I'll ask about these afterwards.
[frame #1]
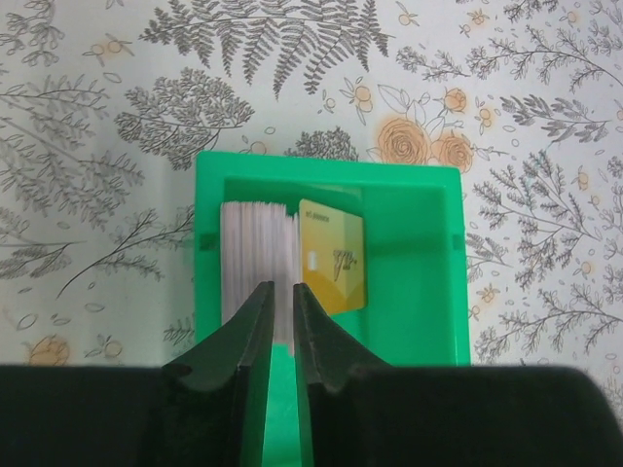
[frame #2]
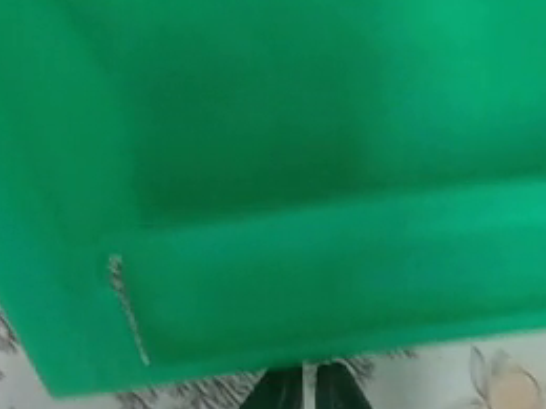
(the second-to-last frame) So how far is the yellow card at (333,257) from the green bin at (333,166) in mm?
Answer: roughly 57 millimeters
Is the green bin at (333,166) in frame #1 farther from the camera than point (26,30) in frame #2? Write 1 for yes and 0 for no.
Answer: 1
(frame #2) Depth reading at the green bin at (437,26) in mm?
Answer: roughly 163 millimeters
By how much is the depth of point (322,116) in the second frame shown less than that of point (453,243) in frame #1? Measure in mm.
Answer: 34 millimeters
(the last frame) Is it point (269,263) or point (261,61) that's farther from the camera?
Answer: point (261,61)
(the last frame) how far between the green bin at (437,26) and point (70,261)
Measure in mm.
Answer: roughly 83 millimeters
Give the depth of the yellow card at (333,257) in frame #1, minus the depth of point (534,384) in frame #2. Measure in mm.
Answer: 55 millimeters
